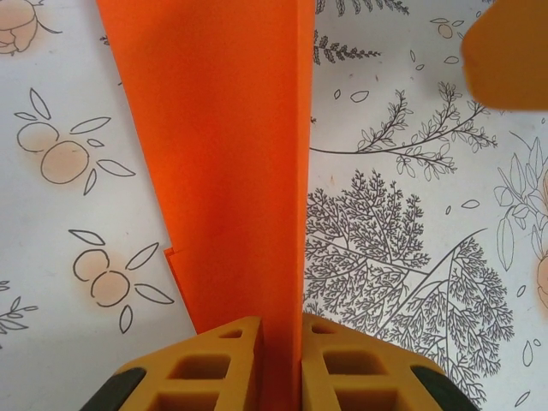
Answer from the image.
Quick one: gripper-relative move to the orange sheet at (216, 72), all three components?
[A] left by 0.8 in / down by 2.5 in / forward by 1.7 in [B] left by 0.8 in / up by 2.5 in / forward by 1.7 in
Answer: [B] left by 0.8 in / up by 2.5 in / forward by 1.7 in
